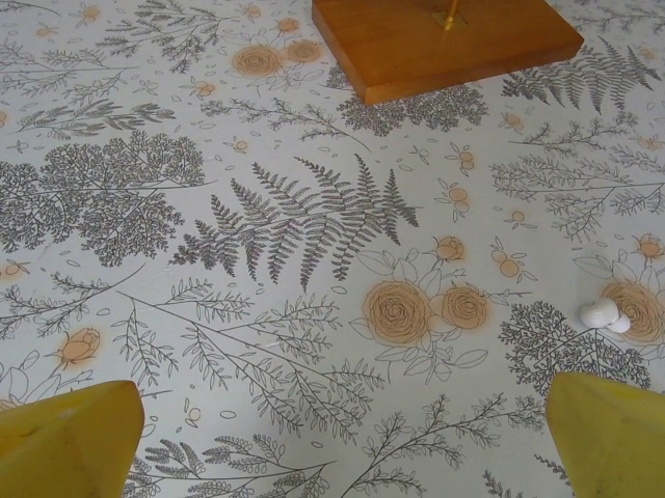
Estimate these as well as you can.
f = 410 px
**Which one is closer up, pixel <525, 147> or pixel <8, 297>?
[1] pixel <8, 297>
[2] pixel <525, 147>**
[1] pixel <8, 297>

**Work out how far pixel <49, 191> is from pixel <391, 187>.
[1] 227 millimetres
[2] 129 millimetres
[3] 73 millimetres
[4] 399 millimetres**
[1] 227 millimetres

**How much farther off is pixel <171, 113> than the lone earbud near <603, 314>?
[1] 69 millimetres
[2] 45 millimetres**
[1] 69 millimetres

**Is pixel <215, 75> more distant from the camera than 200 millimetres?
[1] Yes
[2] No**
[1] Yes

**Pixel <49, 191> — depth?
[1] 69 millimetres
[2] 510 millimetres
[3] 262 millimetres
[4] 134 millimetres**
[3] 262 millimetres

